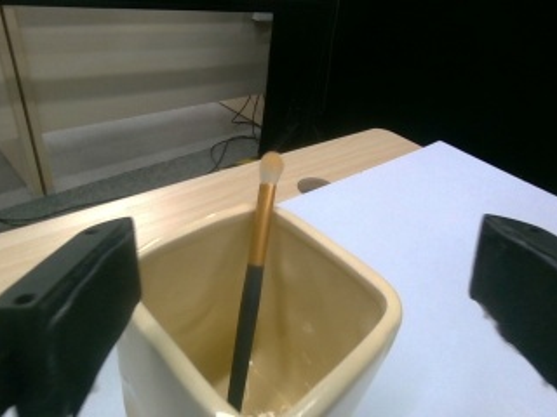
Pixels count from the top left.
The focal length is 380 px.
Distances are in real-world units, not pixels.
Find the distance between the spot at pixel (93, 275) and the spot at pixel (176, 209).
Answer: Roughly 30.1 centimeters.
What's the depth to the spot at pixel (176, 209)?
Answer: Roughly 36.5 centimeters.
Has the spot at pixel (174, 391) got more than 7 centimeters of space between it and the camera? Return a boolean.
Answer: True
Is it the spot at pixel (93, 275) or the spot at pixel (322, 204) that's closer to the camera?
Answer: The spot at pixel (93, 275).
I need to know: is the spot at pixel (21, 155) nearer the camera than the spot at pixel (439, 362) is? Return a boolean.
Answer: False
Give me the range from the camera to the spot at pixel (538, 384).
Answer: Roughly 25.0 centimeters.
Measure the spot at pixel (174, 391) to the spot at pixel (322, 204), straight line.
Answer: Roughly 29.0 centimeters.
